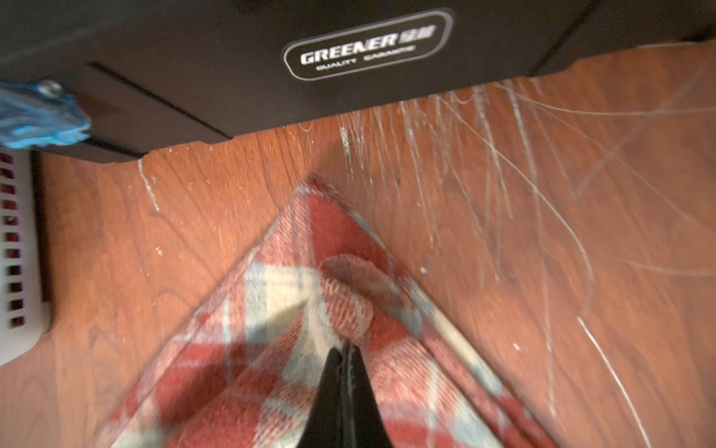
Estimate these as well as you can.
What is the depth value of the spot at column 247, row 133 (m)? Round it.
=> About 0.16 m
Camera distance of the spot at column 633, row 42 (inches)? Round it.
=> About 4 in
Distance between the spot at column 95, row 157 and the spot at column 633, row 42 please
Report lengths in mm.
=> About 293 mm
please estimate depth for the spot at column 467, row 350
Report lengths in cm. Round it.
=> About 13 cm
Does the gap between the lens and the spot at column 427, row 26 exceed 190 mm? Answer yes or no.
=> No
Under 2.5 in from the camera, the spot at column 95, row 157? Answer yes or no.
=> No
